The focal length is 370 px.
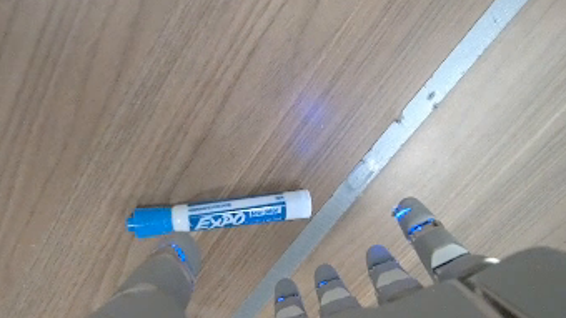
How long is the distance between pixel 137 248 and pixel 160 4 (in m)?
0.14

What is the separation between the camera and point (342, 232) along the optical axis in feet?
0.94

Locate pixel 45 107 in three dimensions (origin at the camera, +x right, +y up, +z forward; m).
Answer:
(-0.131, 0.025, 0.201)

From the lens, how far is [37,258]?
232mm

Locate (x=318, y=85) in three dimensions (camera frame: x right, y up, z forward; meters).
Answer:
(0.021, 0.040, 0.237)

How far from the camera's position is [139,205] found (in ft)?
0.77

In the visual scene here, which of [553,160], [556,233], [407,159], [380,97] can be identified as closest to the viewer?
[380,97]

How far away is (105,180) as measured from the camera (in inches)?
8.82

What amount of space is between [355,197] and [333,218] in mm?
22

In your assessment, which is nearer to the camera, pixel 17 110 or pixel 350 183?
pixel 17 110

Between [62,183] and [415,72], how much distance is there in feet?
0.75

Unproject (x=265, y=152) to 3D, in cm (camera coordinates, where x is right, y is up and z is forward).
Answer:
(-1.2, 0.3, 24.5)

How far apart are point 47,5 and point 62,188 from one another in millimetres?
93

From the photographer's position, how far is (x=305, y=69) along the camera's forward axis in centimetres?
23.1

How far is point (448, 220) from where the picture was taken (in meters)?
0.31

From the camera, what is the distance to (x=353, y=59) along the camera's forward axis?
0.24 metres

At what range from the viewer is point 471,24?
0.812 ft

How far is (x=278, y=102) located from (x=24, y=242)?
0.602ft

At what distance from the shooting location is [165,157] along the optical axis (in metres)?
0.23

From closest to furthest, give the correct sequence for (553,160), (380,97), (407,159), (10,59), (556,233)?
(10,59)
(380,97)
(407,159)
(553,160)
(556,233)

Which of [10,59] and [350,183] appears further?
[350,183]

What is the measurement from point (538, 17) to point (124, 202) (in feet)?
0.94

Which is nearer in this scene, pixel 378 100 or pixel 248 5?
pixel 248 5
